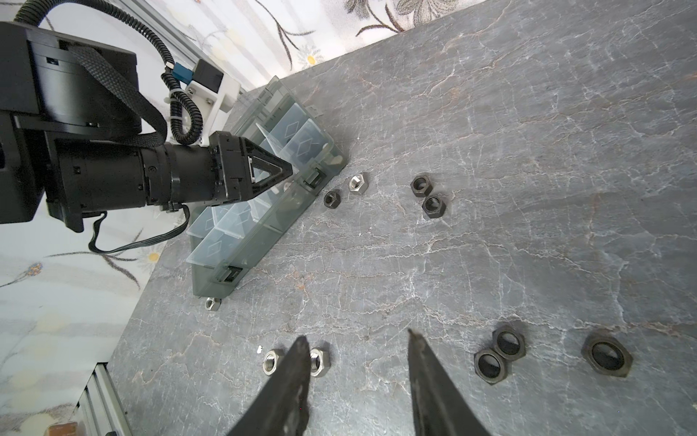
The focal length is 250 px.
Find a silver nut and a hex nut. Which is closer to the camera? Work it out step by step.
Silver nut: pixel (320, 364), depth ≈ 25.5 cm
Hex nut: pixel (603, 351), depth ≈ 15.9 cm
Depths: 15.9 < 25.5
Closer to the camera: hex nut
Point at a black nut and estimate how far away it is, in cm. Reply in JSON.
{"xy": [434, 206], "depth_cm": 26.0}
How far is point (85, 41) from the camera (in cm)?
17.1
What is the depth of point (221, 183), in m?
0.253
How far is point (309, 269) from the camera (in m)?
0.327
